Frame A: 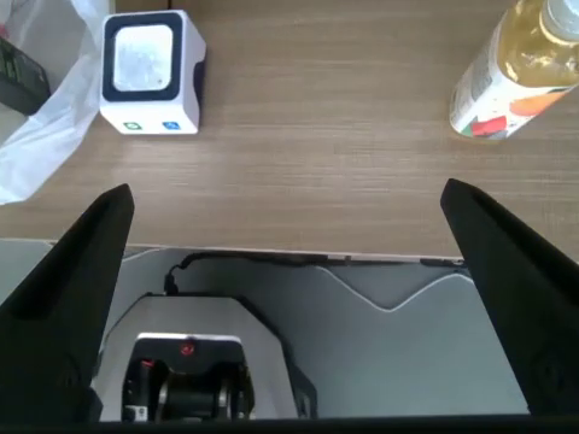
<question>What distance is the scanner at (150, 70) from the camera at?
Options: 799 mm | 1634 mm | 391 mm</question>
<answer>391 mm</answer>
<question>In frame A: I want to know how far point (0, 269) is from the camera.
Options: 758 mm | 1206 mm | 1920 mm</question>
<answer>1206 mm</answer>
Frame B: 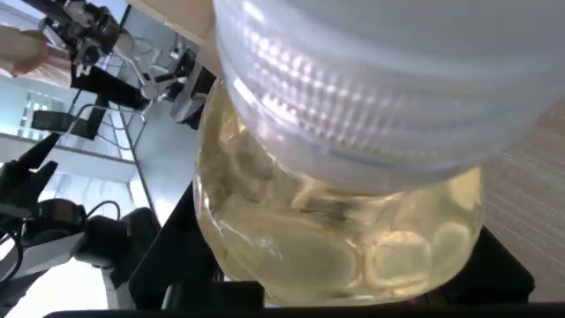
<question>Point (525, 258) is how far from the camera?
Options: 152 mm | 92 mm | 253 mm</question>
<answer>253 mm</answer>
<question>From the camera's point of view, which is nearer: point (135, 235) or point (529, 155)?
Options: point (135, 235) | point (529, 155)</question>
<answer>point (529, 155)</answer>
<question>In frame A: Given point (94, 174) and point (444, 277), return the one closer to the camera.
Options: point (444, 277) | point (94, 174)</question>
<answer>point (94, 174)</answer>
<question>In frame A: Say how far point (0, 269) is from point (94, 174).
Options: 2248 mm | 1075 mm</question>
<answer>1075 mm</answer>
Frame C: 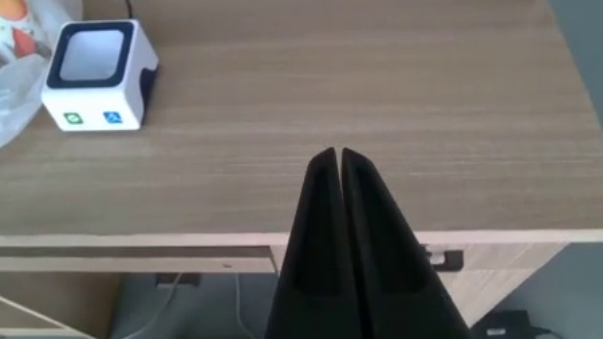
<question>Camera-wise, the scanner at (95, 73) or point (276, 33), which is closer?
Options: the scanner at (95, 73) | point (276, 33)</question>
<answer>the scanner at (95, 73)</answer>
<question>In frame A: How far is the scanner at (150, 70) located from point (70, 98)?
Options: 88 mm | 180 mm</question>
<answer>88 mm</answer>
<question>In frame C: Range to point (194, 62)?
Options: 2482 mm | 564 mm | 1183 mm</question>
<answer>564 mm</answer>
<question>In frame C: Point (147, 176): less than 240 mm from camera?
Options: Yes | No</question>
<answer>No</answer>
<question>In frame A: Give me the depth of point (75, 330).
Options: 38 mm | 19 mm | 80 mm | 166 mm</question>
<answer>80 mm</answer>
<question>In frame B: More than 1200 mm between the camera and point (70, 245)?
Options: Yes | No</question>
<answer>No</answer>
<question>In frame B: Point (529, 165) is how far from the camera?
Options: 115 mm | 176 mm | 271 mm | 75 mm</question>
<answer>271 mm</answer>
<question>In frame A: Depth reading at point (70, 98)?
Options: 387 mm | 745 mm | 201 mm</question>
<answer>387 mm</answer>
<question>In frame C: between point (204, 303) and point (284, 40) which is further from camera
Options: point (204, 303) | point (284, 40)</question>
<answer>point (204, 303)</answer>
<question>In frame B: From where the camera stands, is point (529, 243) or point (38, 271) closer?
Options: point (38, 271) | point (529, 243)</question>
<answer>point (529, 243)</answer>
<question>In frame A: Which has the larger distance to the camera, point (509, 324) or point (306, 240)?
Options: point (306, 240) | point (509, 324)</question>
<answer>point (306, 240)</answer>
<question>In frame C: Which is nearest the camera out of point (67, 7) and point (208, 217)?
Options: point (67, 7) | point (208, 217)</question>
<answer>point (208, 217)</answer>
